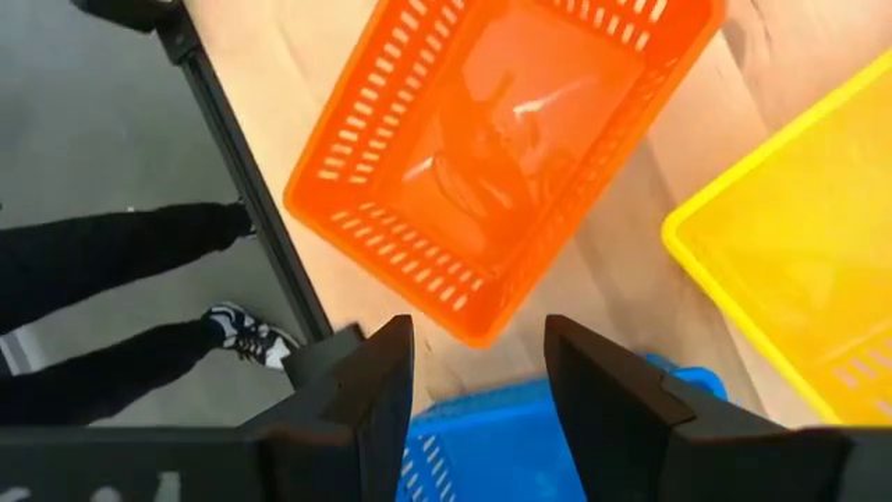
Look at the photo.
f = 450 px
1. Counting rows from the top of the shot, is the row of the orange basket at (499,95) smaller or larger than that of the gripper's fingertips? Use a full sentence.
The row number is smaller for the orange basket at (499,95).
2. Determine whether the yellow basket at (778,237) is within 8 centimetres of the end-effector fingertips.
No
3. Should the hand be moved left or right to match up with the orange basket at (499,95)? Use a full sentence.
Compared with the jaws, the orange basket at (499,95) is off to the right.
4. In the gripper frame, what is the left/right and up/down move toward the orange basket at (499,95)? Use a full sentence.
The alignment correction needed for the orange basket at (499,95) in the end effector's frame is 1.8 centimetres to the right and 5.0 centimetres up.
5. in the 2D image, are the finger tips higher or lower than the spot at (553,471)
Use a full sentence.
In the 2D image, the finger tips appear higher than the spot at (553,471).
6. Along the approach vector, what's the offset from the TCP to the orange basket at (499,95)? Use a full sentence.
For the fingertips to be even with the orange basket at (499,95), the arm must advance 14.2 centimetres.
